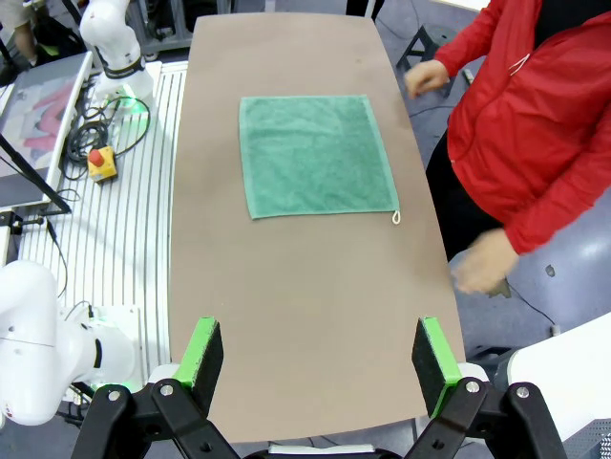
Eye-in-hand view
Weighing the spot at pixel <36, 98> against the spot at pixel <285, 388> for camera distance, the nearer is the spot at pixel <285, 388>.
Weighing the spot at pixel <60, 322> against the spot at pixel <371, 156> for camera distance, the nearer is the spot at pixel <60, 322>.
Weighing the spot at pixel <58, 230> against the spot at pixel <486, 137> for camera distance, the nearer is the spot at pixel <486, 137>.
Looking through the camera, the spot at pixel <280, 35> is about 36.8 inches away.
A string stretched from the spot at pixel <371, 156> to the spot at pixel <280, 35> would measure 19.8 inches.
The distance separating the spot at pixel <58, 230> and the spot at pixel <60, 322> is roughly 18.0 inches.
